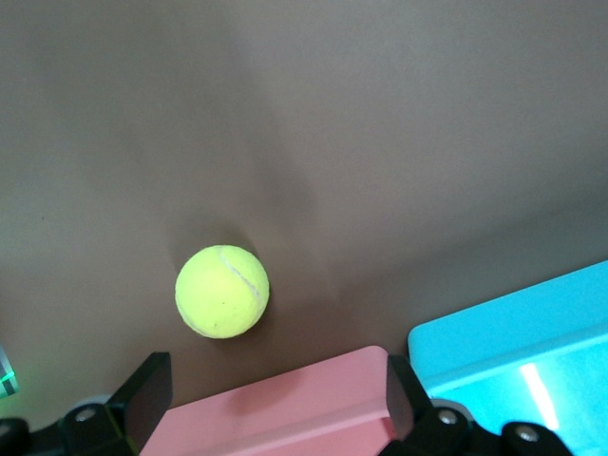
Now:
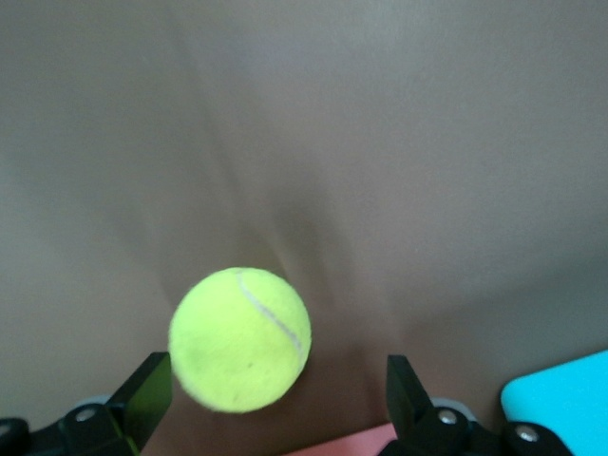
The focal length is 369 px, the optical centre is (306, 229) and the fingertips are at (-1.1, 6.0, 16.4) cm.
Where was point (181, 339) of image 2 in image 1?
[182, 290]
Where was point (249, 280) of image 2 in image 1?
[226, 252]
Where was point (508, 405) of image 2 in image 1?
[413, 343]
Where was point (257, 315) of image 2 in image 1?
[229, 273]
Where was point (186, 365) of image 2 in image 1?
[185, 306]
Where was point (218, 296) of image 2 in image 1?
[205, 264]
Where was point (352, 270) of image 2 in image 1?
[302, 248]
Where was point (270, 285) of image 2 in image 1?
[239, 255]
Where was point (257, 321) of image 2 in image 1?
[229, 277]
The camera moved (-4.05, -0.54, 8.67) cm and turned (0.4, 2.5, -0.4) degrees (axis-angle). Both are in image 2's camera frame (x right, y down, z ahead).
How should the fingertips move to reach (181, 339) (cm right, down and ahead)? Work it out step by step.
Same point in image 1: (182, 290)
Lens distortion: small
With the camera's turn undone = (182, 290) rotated by (-0.4, -2.5, 0.4) degrees = (163, 293)
Shift in y = 293 - 339 = -46 px
Pixels from centre = 293 - 229 = 64 px
Depth = (focal length * move down - pixels from centre * move ahead) / shift = (369 * (-0.54) - 64 * 8.67) / (-46) = (-199.26 - 554.88) / (-46) = -754.14 / (-46) = 16.4 cm
Right of the camera = (x - centre x) * depth / focal length = (181 - 306) * 16.4 / 369 = -5.6 cm
Down from the camera = (y - centre y) * depth / focal length = (339 - 229) * 16.4 / 369 = 4.9 cm
Offset = (right, down, depth) - fingertips = (-5.6, 4.9, 16.4) - (-1.1, 6.0, 16.4) = (-4.5, -1.1, 0.0) cm
Would closing now pinch that exact spot? maybe
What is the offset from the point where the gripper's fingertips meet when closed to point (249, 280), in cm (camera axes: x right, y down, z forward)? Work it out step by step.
Same point in image 1: (226, 252)
Lens distortion: small
With the camera's turn undone = (226, 252) rotated by (-0.4, -2.5, 0.4) degrees = (209, 254)
Shift in x = 209 - 249 = -40 px
Pixels from centre = 209 - 306 = -97 px
Depth = (focal length * move right - pixels from centre * move ahead) / shift = (369 * (-4.05) - (-97) * 8.67) / (-40) = (-1494.45 - (-840.99)) / (-40) = -653.46 / (-40) = 16.3 cm
Right of the camera = (x - centre x) * depth / focal length = (249 - 306) * 16.3 / 369 = -2.5 cm
Down from the camera = (y - centre y) * depth / focal length = (280 - 229) * 16.3 / 369 = 2.3 cm
Offset = (right, down, depth) - fingertips = (-2.5, 2.3, 16.3) - (-1.1, 6.0, 16.4) = (-1.4, -3.7, -0.1) cm
Would closing now pinch that exact spot? no
